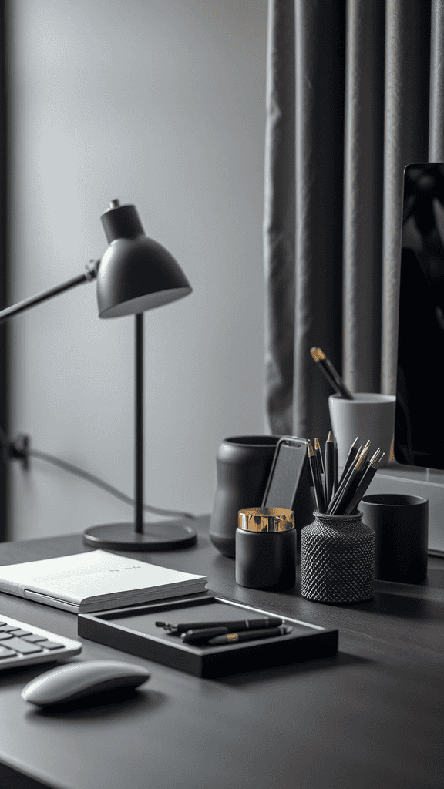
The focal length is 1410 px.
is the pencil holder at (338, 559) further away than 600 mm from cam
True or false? true
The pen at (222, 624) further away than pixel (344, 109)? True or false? false
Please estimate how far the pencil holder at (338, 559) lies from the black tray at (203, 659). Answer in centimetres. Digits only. 25.8
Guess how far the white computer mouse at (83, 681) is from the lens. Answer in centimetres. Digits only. 113.8
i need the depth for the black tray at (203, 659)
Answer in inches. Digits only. 47.6
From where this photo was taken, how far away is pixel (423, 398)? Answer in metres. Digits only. 1.562
